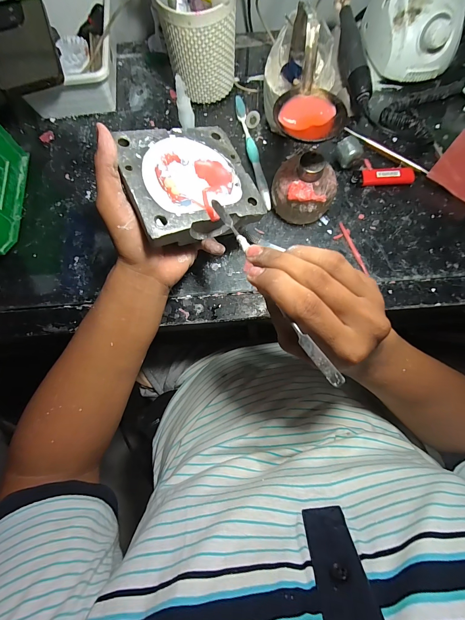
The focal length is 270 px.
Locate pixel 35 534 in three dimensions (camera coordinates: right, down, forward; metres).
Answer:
(-0.167, 0.191, 0.229)

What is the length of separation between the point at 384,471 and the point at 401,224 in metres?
0.29

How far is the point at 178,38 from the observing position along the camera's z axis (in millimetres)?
327

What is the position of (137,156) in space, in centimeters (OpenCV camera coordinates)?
(-8.8, -14.2, 24.9)

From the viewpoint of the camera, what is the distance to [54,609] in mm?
191

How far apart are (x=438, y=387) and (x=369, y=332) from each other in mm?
162

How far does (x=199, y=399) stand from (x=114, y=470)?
0.83m

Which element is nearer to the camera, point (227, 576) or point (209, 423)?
point (227, 576)

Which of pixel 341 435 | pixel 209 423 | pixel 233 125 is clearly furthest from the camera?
pixel 233 125

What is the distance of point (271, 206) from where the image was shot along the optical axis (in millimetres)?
355

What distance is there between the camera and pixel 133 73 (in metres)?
0.42

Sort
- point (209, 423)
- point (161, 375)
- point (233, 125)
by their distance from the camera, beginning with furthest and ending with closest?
1. point (161, 375)
2. point (233, 125)
3. point (209, 423)

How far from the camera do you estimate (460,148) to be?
1.189 feet

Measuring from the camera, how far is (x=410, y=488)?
0.21 metres

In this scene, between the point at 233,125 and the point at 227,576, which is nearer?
the point at 227,576

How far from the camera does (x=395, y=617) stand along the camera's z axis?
143 mm

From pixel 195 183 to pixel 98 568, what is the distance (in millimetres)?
360

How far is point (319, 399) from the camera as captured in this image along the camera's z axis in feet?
0.99

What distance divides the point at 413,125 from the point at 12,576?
2.074 feet

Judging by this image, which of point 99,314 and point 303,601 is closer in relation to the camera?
point 303,601

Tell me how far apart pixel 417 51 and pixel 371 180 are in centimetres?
19.4

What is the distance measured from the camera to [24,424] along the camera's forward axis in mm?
270

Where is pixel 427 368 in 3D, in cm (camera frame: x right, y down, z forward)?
(19.0, 5.7, 26.2)
